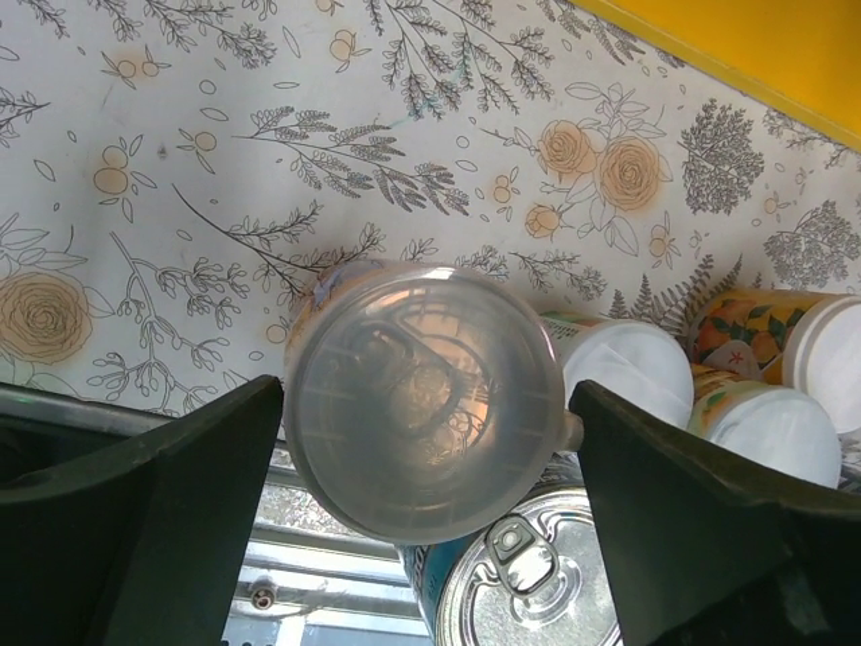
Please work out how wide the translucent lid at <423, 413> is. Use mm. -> 64 millimetres
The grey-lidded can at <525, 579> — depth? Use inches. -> 6.7 inches
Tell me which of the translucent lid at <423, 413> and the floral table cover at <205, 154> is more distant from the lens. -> The floral table cover
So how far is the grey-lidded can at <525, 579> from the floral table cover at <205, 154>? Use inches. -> 8.3 inches
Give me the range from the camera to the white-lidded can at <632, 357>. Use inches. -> 8.5 inches
